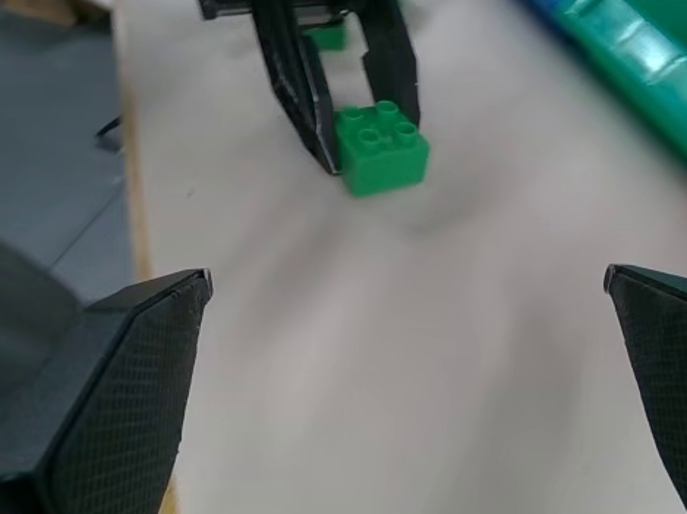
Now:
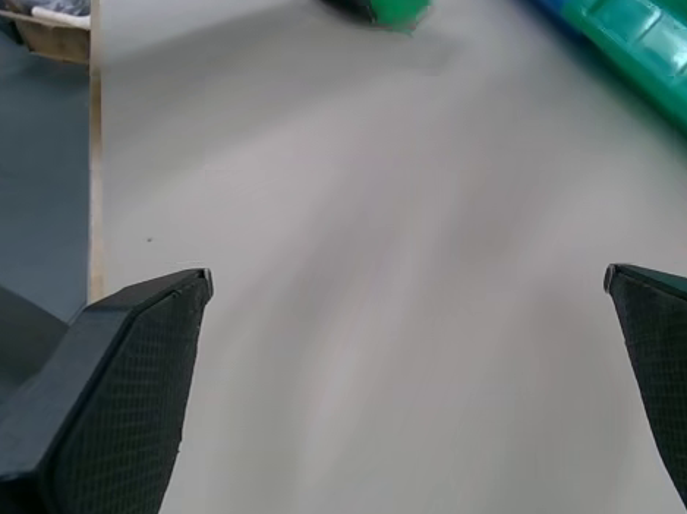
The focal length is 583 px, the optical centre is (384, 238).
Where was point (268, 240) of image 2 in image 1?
[288, 199]
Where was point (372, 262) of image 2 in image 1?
[382, 224]
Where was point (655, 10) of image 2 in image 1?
[637, 19]
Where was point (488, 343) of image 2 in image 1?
[482, 297]
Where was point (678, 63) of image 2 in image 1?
[654, 68]
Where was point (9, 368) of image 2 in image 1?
[5, 314]
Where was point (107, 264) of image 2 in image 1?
[143, 210]
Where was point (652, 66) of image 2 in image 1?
[631, 69]
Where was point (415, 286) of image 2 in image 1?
[419, 246]
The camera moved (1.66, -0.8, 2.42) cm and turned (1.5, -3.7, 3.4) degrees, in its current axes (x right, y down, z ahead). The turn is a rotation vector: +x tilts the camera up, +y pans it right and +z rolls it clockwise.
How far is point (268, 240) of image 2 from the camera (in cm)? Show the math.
Match in image 1: (288, 199)
Lens distortion: small
With the camera's turn undone = (288, 199) rotated by (-1.5, 3.7, -3.4) degrees = (325, 219)
Disparity in x = 325 - 268 = 57 px
Pixels from centre = 325 - 384 = -59 px
Depth = (focal length · move right - pixels from centre · move ahead) / disparity = (583 · 1.66 - (-59) · 2.42) / 57 = (967.78 - (-142.78)) / 57 = 1110.56 / 57 = 19.5 cm
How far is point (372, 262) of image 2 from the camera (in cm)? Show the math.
Match in image 1: (382, 224)
Lens distortion: small
With the camera's turn undone = (382, 224) rotated by (-1.5, 3.7, -3.4) degrees = (419, 238)
Disparity in x = 419 - 372 = 47 px
Pixels from centre = 419 - 384 = 35 px
Depth = (focal length · move right - pixels from centre · move ahead) / disparity = (583 · 1.66 - 35 · 2.42) / 47 = (967.78 - 84.7) / 47 = 883.08 / 47 = 18.8 cm
